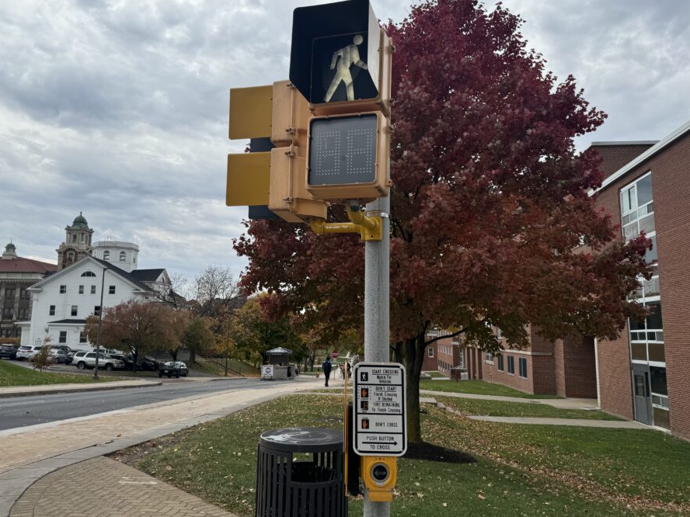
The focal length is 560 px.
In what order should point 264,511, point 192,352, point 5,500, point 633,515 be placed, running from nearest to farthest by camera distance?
point 264,511
point 5,500
point 633,515
point 192,352

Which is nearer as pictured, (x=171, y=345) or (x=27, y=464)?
(x=27, y=464)

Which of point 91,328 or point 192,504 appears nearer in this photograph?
point 192,504

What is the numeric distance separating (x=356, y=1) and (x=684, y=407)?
20295mm

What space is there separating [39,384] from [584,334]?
25141 mm

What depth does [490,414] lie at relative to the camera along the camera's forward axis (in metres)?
21.9

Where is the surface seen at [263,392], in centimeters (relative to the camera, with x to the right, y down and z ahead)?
(-389, 634, 2650)

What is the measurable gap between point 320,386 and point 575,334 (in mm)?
24049

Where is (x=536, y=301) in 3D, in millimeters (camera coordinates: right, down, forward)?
(3345, 751, 9953)

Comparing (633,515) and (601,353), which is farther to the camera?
(601,353)

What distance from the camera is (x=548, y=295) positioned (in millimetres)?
9833

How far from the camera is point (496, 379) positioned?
44825 mm

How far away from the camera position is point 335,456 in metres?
3.99

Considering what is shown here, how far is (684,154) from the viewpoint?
17791mm

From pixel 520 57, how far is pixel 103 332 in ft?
136

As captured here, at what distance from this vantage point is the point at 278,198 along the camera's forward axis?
2.79 m

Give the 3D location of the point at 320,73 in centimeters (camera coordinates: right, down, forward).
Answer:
(-13, -95, 285)

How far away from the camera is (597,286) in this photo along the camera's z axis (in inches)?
396

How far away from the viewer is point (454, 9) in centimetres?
1145

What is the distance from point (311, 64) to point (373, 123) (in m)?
0.50

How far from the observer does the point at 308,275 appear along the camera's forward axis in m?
10.3

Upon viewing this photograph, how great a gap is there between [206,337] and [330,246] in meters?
47.7

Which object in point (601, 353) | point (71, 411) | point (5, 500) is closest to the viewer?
point (5, 500)
